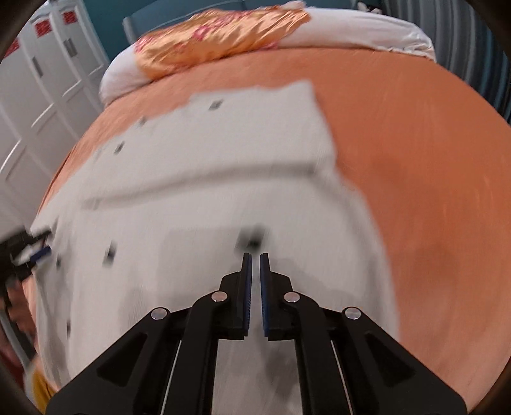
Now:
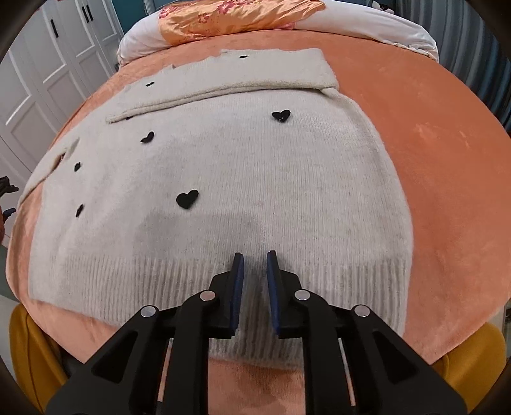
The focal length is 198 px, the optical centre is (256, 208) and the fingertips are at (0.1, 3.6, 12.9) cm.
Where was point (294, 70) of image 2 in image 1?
[275, 131]
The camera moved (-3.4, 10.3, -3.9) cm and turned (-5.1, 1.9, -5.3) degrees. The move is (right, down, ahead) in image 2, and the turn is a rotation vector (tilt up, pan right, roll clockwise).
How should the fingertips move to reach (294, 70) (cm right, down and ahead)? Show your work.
Match in image 1: (275, 131)
Lens distortion: too large to triangulate
Depth by eye ≈ 23.2 cm
Right of the camera ≈ 5.6 cm
Down from the camera ≈ -20.1 cm
From the fingertips = (right, down, depth) − fingertips = (5.6, -20.1, 23.2) − (0.1, 3.6, 12.9) = (5.5, -23.7, 10.3) cm
Between the fingers? no
